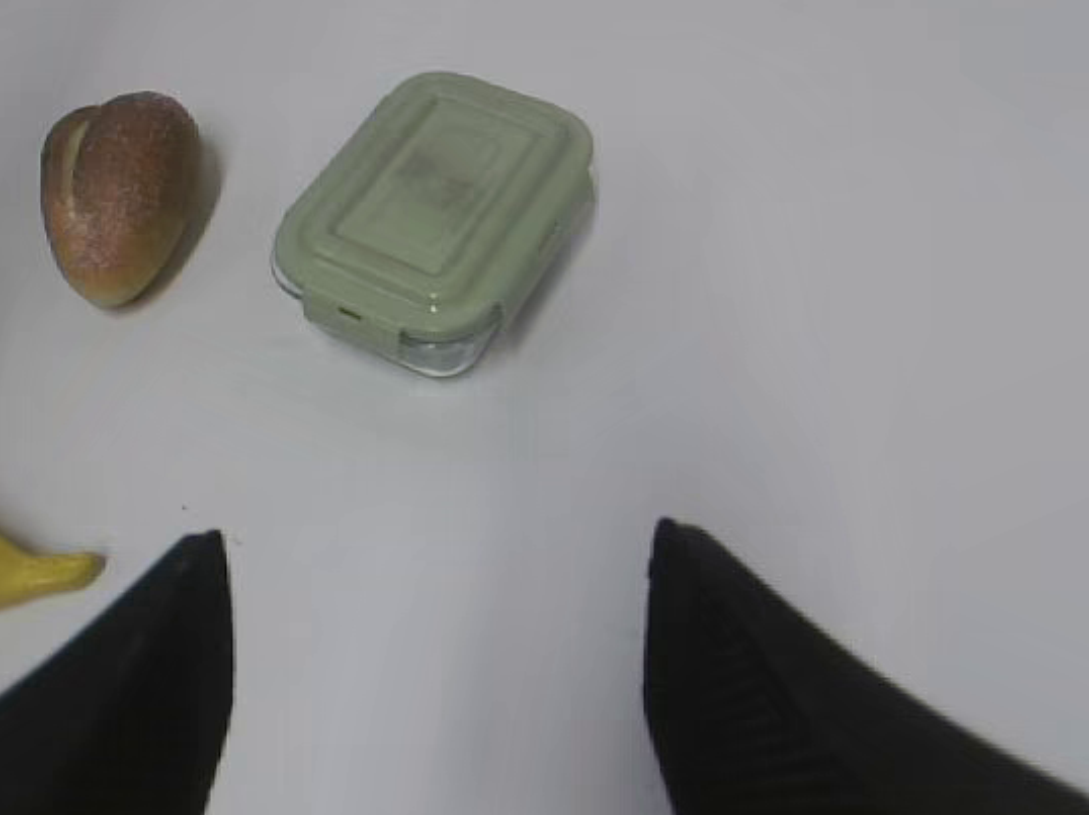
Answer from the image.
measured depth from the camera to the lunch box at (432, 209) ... 41.1 centimetres
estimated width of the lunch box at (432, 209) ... 10.6 centimetres
